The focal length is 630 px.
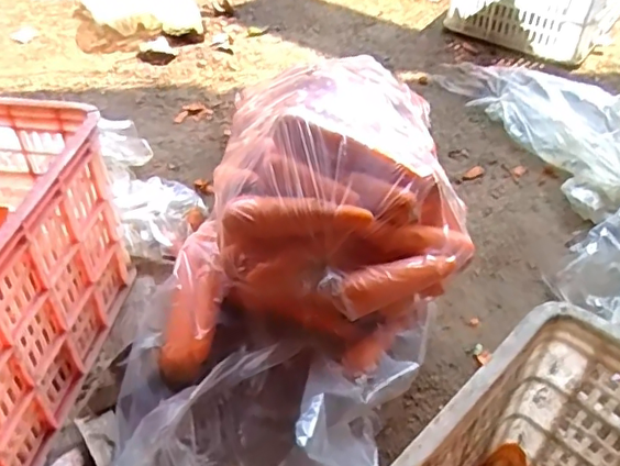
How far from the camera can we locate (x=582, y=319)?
21.88 inches

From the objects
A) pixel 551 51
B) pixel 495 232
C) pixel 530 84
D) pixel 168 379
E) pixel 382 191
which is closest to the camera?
pixel 382 191

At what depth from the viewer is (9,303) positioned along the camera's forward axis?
65.5 cm

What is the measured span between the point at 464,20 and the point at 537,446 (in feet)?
3.337

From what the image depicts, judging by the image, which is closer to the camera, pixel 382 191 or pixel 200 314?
pixel 382 191

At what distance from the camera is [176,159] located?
45.62 inches

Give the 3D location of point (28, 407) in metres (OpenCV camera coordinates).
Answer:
(-0.314, 0.194, 0.698)

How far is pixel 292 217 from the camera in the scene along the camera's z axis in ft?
2.302

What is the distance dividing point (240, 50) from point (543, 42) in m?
0.669

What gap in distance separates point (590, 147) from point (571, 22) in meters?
0.393

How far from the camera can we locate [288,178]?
0.719 meters

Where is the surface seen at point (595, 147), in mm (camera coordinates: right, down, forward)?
(478, -143, 1050)

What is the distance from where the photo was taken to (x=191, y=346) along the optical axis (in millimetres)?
794

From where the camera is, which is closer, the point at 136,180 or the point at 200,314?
the point at 200,314

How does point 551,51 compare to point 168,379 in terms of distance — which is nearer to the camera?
point 168,379

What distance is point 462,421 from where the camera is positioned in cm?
49.4

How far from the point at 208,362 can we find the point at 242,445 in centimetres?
11.3

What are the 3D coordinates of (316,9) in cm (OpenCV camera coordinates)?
(1.5, -54.8, 153.7)

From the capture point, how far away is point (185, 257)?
881 millimetres

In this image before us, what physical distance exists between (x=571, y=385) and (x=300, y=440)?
10.47 inches

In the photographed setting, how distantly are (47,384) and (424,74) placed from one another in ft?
3.196

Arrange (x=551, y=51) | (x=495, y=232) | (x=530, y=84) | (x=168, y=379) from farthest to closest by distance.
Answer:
(x=551, y=51) → (x=530, y=84) → (x=495, y=232) → (x=168, y=379)

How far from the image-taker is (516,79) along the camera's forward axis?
1.225m
